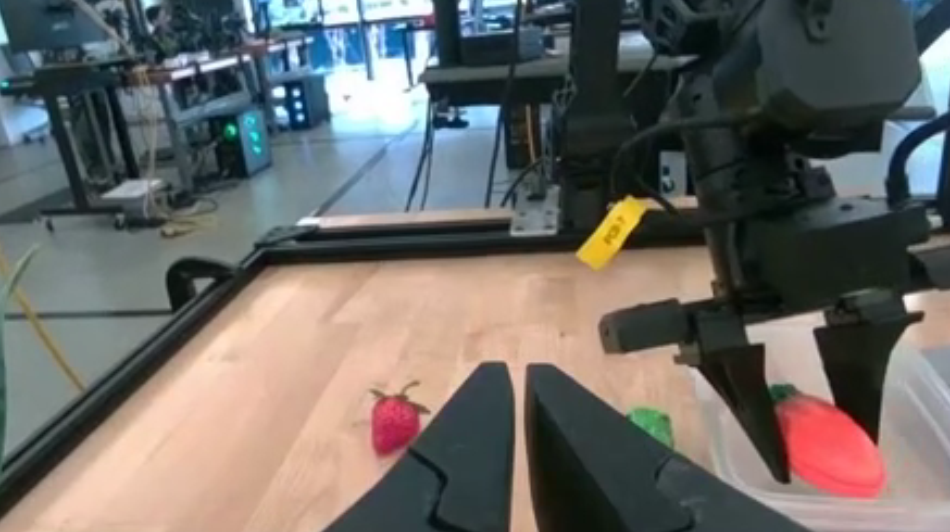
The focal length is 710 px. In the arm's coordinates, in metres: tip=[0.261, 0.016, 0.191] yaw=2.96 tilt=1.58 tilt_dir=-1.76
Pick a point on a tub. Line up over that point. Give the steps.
Tub: pixel (942, 478)
Going straight down, the gripper lands: below the image
Offset right in the image ≈ 0.225 m
Offset up in the image ≈ 0.211 m
Image right, in the arm's axes = (cos(yaw), sin(yaw)) = (cos(2.96), sin(2.96)) = (-0.984, 0.181)
Image up, in the arm's axes = (-sin(yaw), cos(yaw)) = (-0.181, -0.984)
Move = offset right × image right + offset up × image up = 0.225 × (-0.984, 0.181) + 0.211 × (-0.181, -0.984) = (-0.260, -0.167) m
Target = tip + move = (0.261, 0.016) + (-0.260, -0.167) = (0.001, -0.151) m
Distance to move = √((-0.260)² + (-0.167)²) = 0.309 m
Already lined up (within 0.02 m)? 0.309 ≥ 0.02, so no
